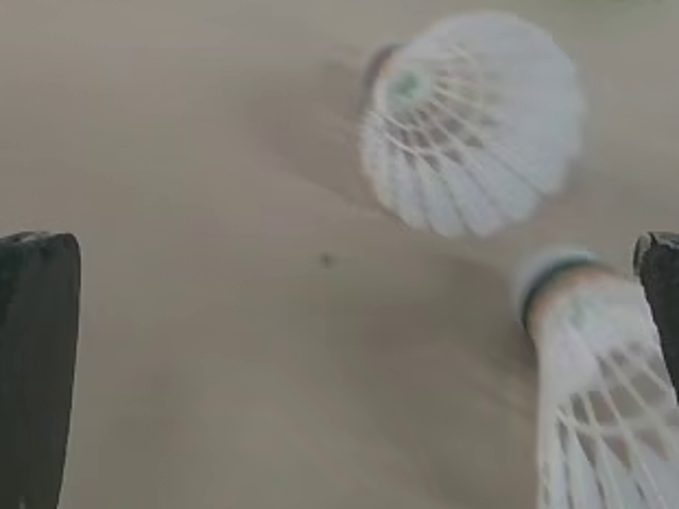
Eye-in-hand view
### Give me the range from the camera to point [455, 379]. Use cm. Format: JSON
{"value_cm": 17.7}

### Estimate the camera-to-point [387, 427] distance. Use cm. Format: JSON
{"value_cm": 16.2}

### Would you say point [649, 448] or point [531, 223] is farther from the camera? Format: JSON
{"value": "point [531, 223]"}

